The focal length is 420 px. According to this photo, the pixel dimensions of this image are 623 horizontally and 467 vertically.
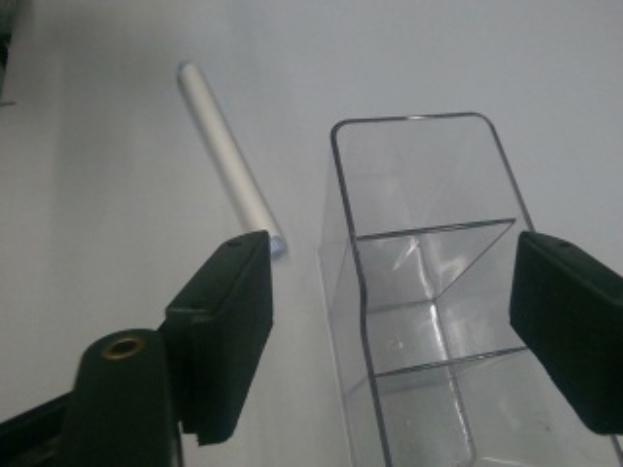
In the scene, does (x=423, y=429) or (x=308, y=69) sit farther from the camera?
(x=308, y=69)

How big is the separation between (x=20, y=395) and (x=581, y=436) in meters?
0.221

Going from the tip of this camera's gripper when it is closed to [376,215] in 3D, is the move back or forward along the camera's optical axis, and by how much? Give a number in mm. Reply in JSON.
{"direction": "forward", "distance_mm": 110}

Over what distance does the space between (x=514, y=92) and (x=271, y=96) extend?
175 mm

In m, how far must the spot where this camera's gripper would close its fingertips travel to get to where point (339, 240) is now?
0.049

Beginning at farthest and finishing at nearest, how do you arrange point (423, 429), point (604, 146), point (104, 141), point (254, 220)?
point (604, 146), point (104, 141), point (254, 220), point (423, 429)

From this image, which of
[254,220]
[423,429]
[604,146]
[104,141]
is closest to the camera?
[423,429]

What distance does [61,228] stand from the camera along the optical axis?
234 millimetres

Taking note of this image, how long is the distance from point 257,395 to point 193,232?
9.3 cm

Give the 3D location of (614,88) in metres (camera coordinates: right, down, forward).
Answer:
(0.232, -0.111, 0.304)

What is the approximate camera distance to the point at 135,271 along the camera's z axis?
22.6cm

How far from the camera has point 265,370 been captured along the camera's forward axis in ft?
0.684

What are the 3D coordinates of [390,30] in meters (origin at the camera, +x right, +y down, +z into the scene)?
(0.060, -0.153, 0.313)

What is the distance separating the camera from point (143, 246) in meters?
0.232

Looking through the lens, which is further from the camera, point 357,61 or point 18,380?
point 357,61

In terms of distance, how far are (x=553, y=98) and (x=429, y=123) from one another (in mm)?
208

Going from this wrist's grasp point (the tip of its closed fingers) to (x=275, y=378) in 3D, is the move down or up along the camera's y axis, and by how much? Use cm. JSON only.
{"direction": "down", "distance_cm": 6.4}

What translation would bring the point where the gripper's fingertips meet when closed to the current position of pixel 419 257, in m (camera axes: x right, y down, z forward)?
(0.043, 0.007, 0.124)

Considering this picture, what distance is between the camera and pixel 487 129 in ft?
0.494

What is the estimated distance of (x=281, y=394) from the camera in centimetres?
20.4

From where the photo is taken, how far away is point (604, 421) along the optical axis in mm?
72

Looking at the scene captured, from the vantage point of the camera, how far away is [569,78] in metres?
0.305

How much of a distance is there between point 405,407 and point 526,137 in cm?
19.8

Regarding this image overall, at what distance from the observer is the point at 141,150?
0.256 m

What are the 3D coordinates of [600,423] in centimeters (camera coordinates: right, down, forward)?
(5.3, 3.5, 7.3)

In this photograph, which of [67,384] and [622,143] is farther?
[622,143]

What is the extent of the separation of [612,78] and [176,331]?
377 mm
